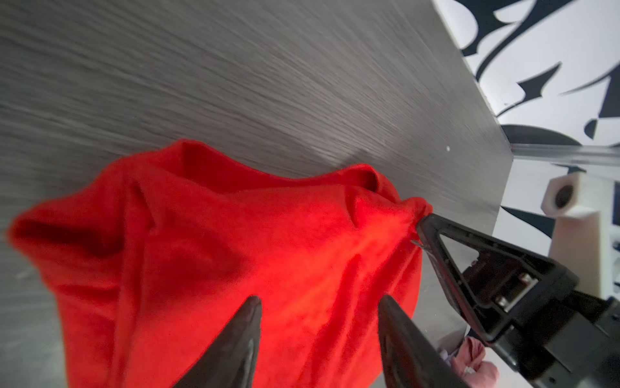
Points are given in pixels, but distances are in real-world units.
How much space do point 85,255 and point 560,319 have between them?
0.237 m

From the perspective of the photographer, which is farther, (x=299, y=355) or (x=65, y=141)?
(x=299, y=355)

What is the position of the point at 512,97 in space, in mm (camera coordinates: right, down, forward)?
(367, -156, 405)

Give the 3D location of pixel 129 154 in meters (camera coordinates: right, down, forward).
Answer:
(-0.087, -0.014, 0.100)

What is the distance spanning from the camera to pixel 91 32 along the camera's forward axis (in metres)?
0.087

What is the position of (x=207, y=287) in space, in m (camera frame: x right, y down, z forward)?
(-0.052, 0.045, 0.103)

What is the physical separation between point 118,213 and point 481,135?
1.622 feet

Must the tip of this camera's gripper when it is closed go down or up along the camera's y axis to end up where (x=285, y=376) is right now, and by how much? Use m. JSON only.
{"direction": "down", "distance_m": 0.076}

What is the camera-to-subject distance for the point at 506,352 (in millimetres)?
130

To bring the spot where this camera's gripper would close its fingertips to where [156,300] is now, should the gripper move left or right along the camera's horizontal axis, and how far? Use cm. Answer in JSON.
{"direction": "left", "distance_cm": 6.9}

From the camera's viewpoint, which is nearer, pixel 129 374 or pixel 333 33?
pixel 129 374

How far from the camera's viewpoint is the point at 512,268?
5.89 inches

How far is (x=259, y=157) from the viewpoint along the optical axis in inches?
5.49

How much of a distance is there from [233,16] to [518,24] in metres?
0.349

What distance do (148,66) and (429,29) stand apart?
0.266m

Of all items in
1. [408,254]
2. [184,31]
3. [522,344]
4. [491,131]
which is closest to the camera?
[184,31]

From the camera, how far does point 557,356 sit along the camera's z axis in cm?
11.5

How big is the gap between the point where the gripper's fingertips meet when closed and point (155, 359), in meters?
0.076

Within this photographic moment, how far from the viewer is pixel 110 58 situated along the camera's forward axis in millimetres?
91

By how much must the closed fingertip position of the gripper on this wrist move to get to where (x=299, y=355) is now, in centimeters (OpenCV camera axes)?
(-1.2, 6.5, 6.6)

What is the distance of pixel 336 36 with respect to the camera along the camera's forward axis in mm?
161

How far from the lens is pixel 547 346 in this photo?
11.8cm

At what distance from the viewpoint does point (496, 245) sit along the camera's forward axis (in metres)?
0.163

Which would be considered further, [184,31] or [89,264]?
[184,31]

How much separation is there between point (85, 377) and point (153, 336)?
37 millimetres

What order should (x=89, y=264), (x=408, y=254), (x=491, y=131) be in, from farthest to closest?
(x=491, y=131), (x=408, y=254), (x=89, y=264)

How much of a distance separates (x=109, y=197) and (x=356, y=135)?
16.4 cm
